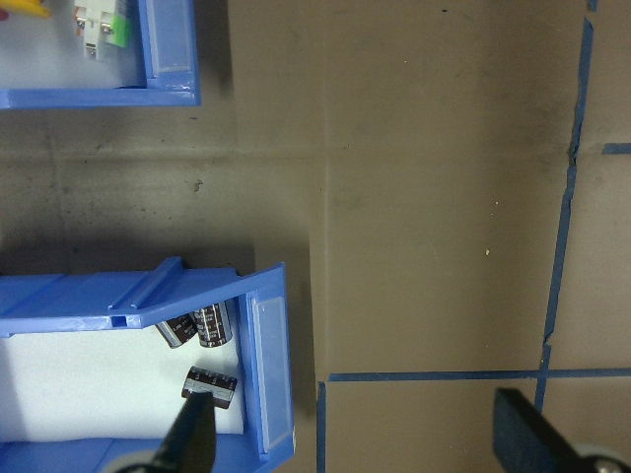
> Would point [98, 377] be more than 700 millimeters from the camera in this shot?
nope
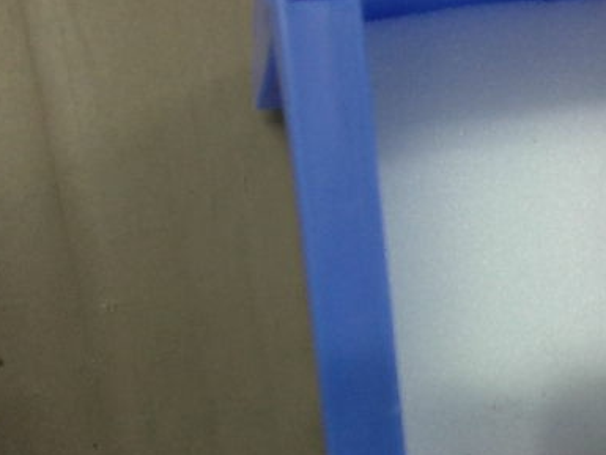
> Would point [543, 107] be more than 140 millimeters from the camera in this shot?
yep
